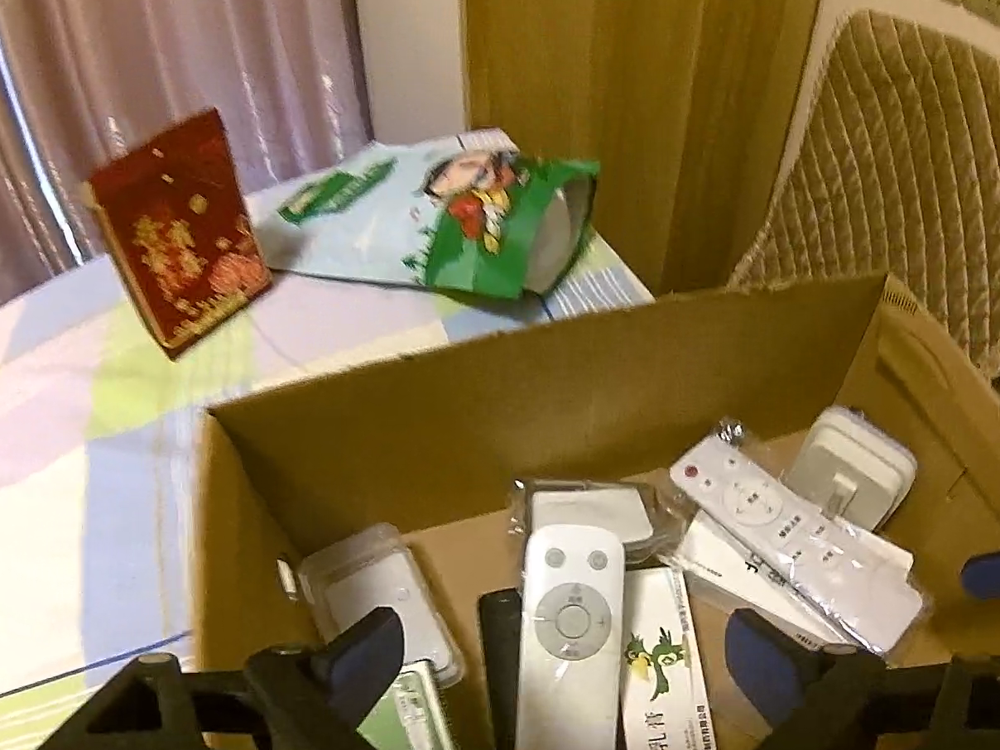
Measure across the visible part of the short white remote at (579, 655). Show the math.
Real size ≈ 4.1 cm
Edges: (519, 653), (620, 658)
Size in pixels = √((620 - 519)² + (658 - 653)²) = 101 px
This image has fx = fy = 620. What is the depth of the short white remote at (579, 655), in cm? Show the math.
Distance = focal length · real size / size in pixels = 620 · 4.1 / 101 = 25.2 cm
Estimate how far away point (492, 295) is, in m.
0.400
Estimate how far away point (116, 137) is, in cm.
96.6
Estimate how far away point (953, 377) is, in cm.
24.6
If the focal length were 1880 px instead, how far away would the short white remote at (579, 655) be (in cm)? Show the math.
Distance = focal length · real size / size in pixels = 1880 · 4.1 / 101 = 76.3 cm
